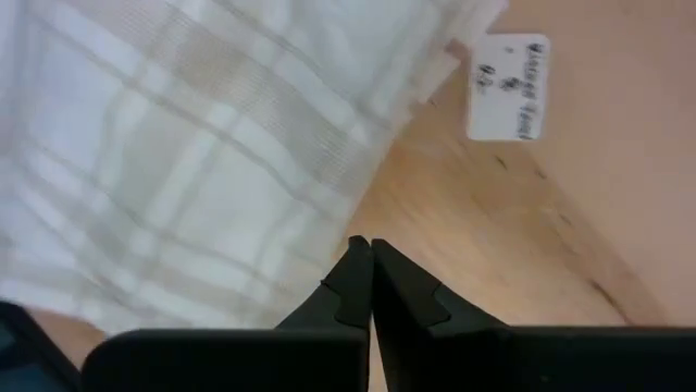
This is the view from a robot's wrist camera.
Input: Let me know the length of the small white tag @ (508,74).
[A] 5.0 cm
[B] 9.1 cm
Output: [A] 5.0 cm
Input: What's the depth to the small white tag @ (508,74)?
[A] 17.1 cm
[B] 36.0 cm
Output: [A] 17.1 cm
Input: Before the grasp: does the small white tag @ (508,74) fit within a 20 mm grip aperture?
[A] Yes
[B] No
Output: [B] No
